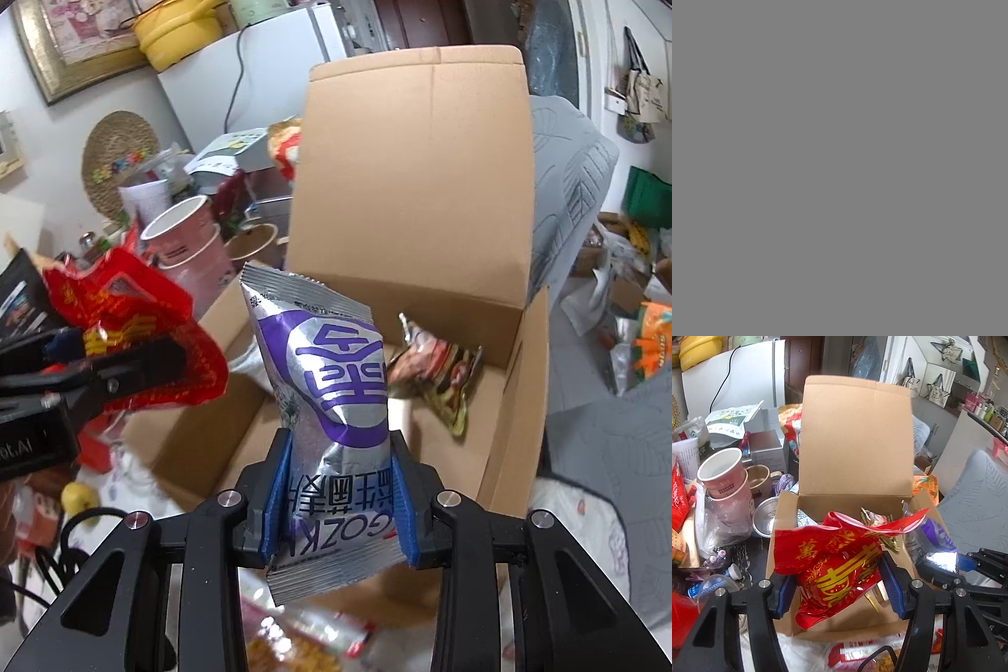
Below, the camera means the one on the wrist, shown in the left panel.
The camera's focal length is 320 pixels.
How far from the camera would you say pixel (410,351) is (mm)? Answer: approx. 259 mm
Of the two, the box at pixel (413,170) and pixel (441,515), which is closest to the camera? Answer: pixel (441,515)
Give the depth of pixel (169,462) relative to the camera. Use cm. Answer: approx. 22 cm
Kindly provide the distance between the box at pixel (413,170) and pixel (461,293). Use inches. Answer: approx. 4 in
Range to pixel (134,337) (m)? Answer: approx. 0.12 m
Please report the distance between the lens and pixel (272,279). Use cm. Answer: approx. 11 cm
